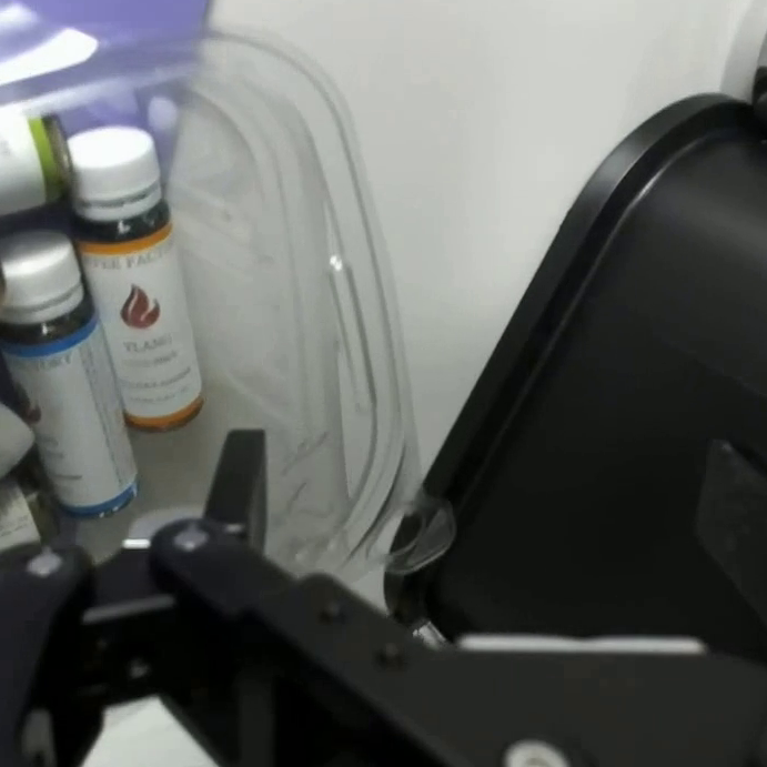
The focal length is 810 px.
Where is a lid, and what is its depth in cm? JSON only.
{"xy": [113, 149], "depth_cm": 18.0}
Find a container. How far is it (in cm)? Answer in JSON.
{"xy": [231, 99], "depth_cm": 21.3}
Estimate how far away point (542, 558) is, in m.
0.326
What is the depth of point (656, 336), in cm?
29.5
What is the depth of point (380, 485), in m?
0.329
